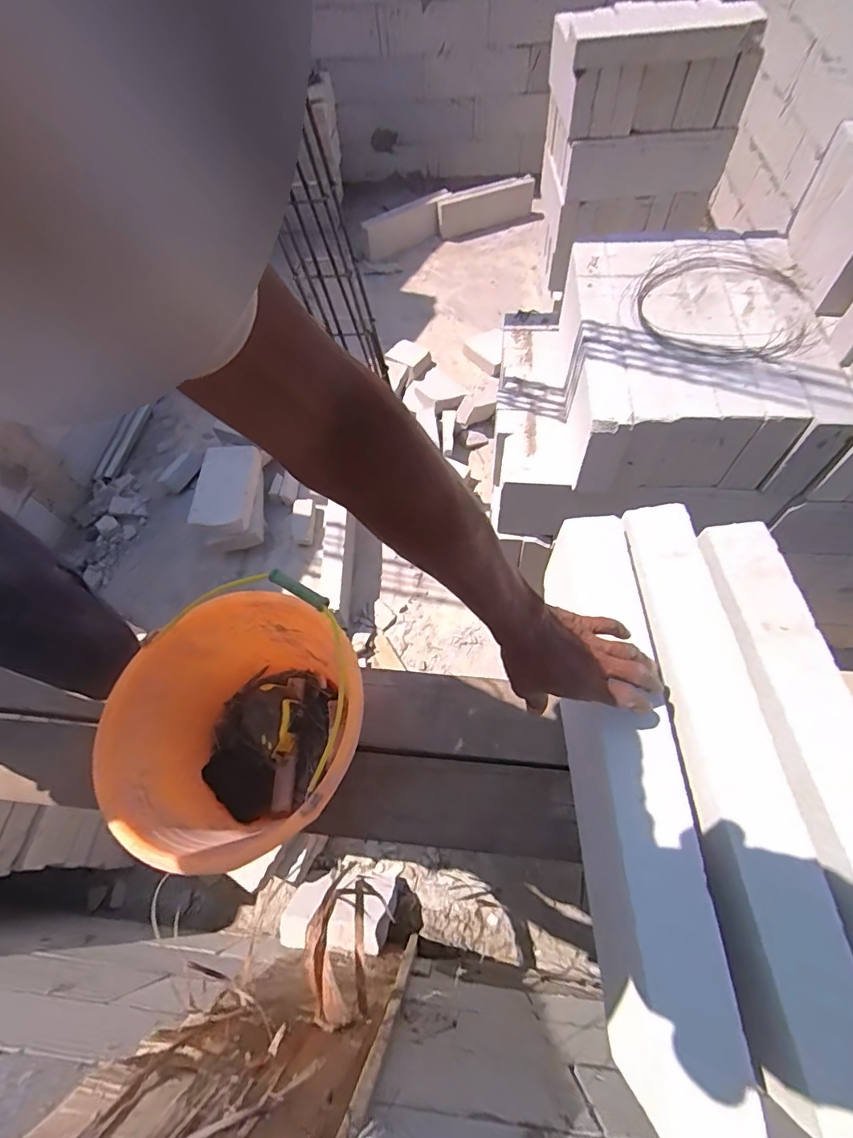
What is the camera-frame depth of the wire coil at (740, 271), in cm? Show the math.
Opposite edges: (631, 306), (812, 306)
Physical span parallel to the image plane ≈ 36.8 cm
Span in the image = 812 − 631 = 181 px
Focal length ≈ 490 px
Depth = focal length × physical span / span in the image = 490 × 36.8 / 181 = 99.6 cm
